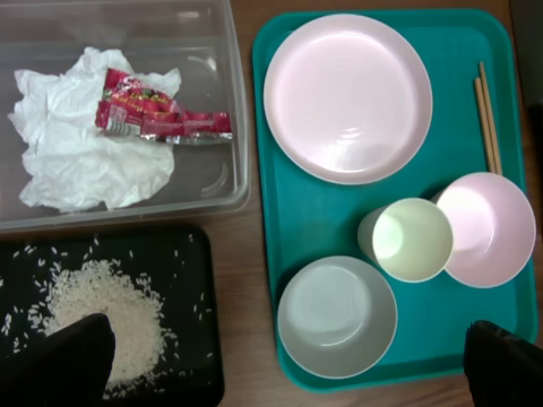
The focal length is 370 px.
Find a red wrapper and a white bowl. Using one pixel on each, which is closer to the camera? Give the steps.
Red wrapper: at (137, 113), depth ≈ 36.2 cm
White bowl: at (338, 309), depth ≈ 40.4 cm
Comparison: 36.2 < 40.4
Closer: red wrapper
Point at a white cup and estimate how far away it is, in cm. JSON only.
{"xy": [404, 231], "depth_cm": 40.4}
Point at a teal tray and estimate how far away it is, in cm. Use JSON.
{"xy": [316, 209], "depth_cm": 40.7}
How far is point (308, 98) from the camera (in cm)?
40.4
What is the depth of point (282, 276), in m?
0.399
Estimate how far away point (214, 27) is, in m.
0.356
